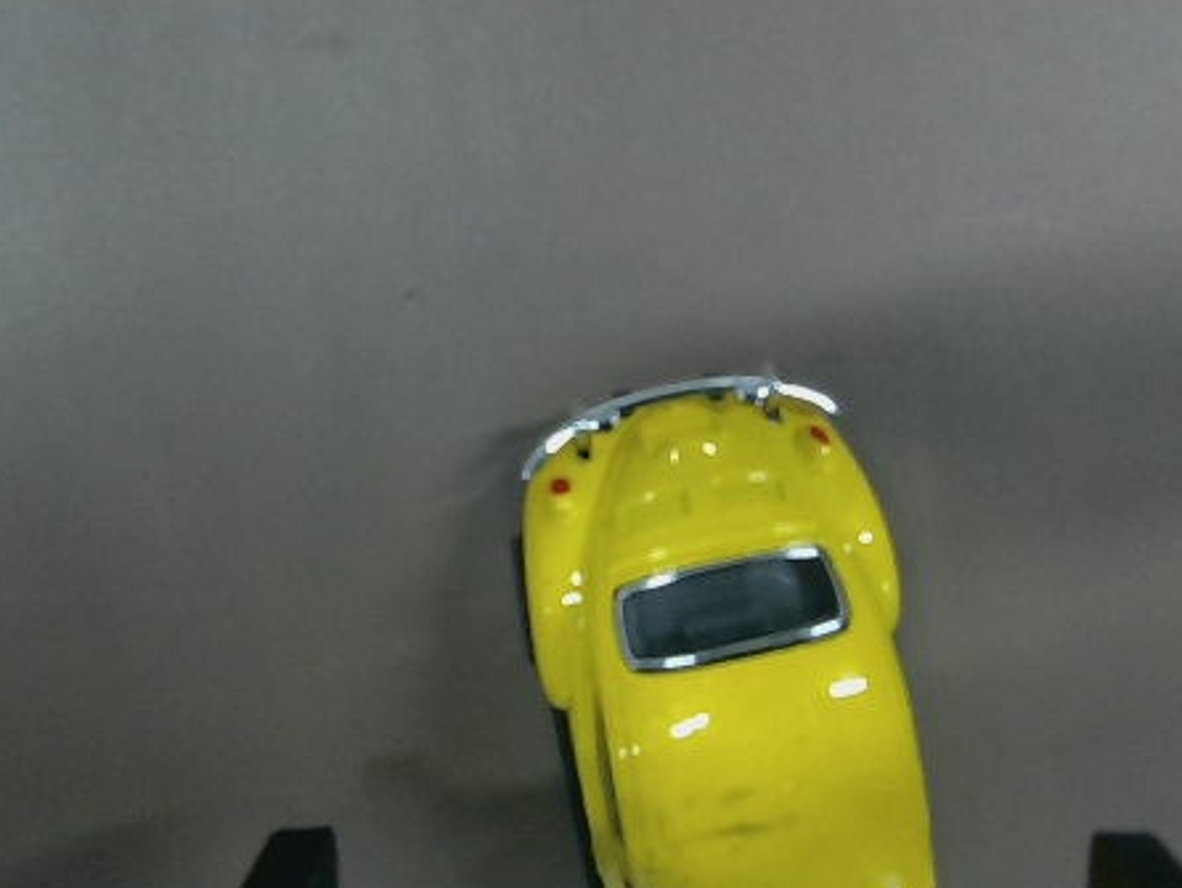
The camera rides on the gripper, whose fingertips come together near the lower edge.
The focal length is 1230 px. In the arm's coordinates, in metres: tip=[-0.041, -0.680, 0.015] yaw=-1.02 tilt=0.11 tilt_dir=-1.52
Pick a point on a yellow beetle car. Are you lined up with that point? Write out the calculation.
Yellow beetle car: pixel (708, 550)
Spot straight below the gripper: (701, 860)
Error right in the picture ≈ -0.001 m
Error up in the picture ≈ 0.045 m
Picture right, in the arm's axes = (cos(yaw), sin(yaw)) = (cos(-1.02), sin(-1.02)) = (0.523, -0.852)
Picture up, in the arm's axes = (-sin(yaw), cos(yaw)) = (0.852, 0.523)
Move = error right × picture right + error up × picture up = -0.001 × (0.523, -0.852) + 0.045 × (0.852, 0.523) = (0.038, 0.024) m
New position = tip + move = (-0.041, -0.680) + (0.038, 0.024) = (-0.003, -0.656) m
Length of the move = √(0.038² + 0.024²) = 0.045 m
Lined up (within 0.02 m)? 0.045 ≥ 0.02, so no
